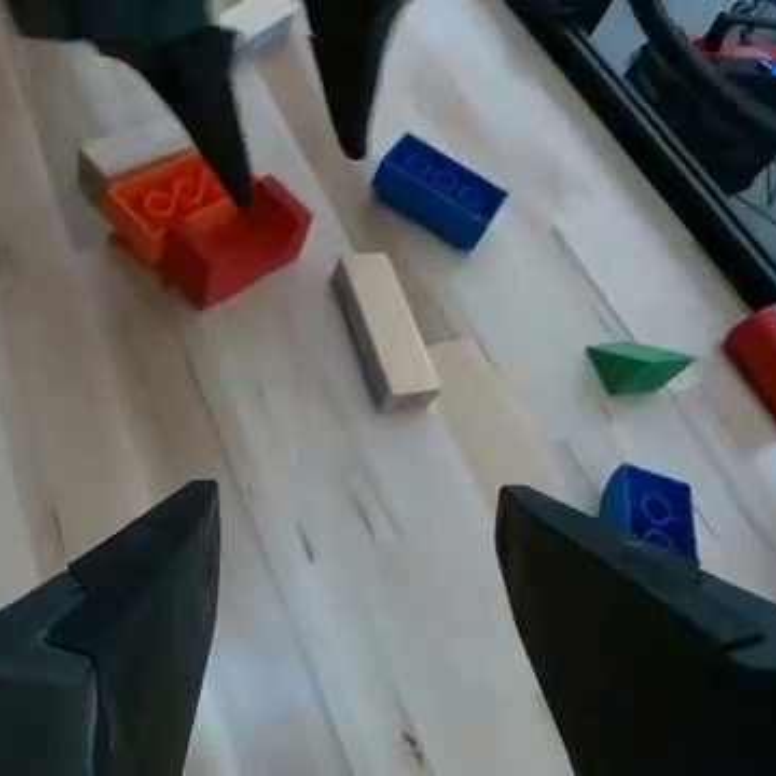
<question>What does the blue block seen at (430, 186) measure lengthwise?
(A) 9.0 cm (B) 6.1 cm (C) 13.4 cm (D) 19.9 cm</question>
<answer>B</answer>
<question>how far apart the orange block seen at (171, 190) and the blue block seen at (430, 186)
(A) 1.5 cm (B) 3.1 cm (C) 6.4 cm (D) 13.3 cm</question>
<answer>D</answer>
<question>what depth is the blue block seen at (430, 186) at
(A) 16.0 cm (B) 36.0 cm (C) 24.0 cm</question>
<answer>B</answer>
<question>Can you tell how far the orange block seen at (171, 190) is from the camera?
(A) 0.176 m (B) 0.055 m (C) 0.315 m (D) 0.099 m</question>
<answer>C</answer>
